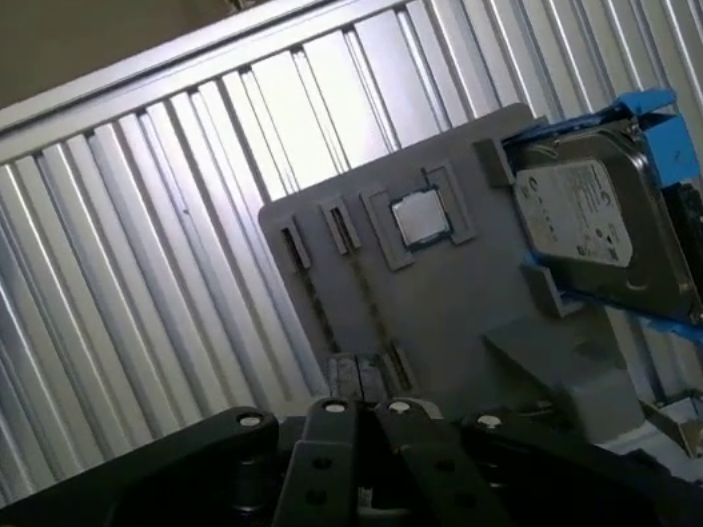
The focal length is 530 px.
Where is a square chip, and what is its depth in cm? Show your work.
Position in the image: (420, 216)
Edges: (411, 193), (430, 240)
Size in pixels = sqrt((430 - 411)^2 + (240 - 193)^2) = 51 px
Actual size ≈ 3.5 cm
Distance = focal length * actual size / size in pixels = 530 * 3.5 / 51 = 36.4 cm
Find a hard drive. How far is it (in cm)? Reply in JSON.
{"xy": [603, 234], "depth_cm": 27.4}
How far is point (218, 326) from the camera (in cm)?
38.1
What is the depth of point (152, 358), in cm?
38.1
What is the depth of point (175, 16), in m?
1.145
